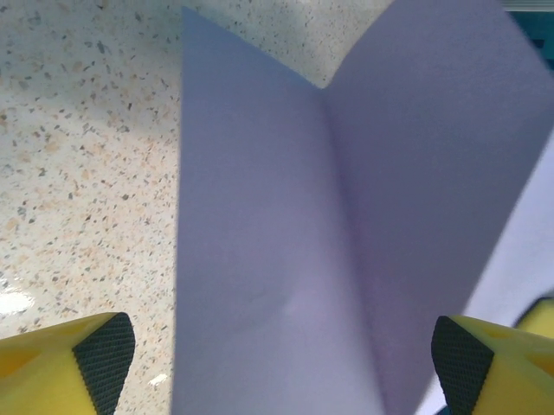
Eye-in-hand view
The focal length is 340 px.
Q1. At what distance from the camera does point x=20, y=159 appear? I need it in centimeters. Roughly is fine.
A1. 13 centimeters

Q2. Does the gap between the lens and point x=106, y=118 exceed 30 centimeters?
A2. No

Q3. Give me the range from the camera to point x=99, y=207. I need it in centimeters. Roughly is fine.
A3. 17 centimeters

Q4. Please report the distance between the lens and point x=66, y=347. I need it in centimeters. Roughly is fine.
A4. 7 centimeters

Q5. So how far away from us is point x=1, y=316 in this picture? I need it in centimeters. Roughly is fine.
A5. 14 centimeters

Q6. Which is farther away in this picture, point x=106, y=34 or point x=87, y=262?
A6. Point x=87, y=262

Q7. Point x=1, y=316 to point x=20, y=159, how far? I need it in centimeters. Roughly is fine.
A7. 7 centimeters

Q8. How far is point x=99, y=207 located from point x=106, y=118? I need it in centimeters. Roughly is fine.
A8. 4 centimeters

